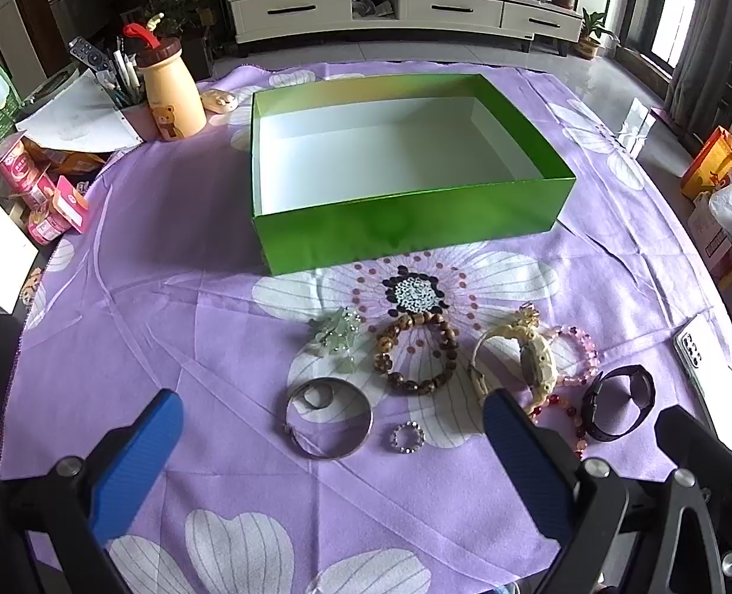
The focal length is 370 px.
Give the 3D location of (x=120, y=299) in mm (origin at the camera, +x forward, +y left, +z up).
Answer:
(286, 229, -4)

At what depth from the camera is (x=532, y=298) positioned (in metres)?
0.293

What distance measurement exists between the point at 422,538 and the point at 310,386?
0.440ft

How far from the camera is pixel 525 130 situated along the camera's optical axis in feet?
1.066

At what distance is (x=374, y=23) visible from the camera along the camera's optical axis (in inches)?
58.60

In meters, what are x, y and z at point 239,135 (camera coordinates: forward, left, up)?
(0.415, 0.160, 0.210)

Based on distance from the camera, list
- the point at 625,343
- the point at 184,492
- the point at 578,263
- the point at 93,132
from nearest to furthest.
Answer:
the point at 184,492, the point at 625,343, the point at 578,263, the point at 93,132

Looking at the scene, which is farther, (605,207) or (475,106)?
(475,106)

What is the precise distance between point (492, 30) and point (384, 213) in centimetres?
204.6

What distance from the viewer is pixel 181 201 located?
0.353 m

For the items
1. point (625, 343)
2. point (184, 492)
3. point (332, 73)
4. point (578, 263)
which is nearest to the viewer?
point (184, 492)

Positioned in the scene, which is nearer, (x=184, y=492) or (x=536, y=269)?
(x=184, y=492)

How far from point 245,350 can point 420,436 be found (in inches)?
5.68

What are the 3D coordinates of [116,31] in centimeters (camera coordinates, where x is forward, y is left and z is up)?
(215.1, 233.5, 258.5)

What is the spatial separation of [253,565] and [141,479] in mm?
166

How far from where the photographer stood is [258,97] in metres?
0.345

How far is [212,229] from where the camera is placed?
1.083ft

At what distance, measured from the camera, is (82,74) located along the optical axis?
36.7 cm

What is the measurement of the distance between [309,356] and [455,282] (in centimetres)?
13.4

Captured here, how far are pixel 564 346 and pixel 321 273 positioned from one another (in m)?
0.216

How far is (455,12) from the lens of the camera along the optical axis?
57.19 inches

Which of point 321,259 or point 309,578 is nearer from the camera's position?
point 309,578

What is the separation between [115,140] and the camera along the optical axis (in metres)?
0.354
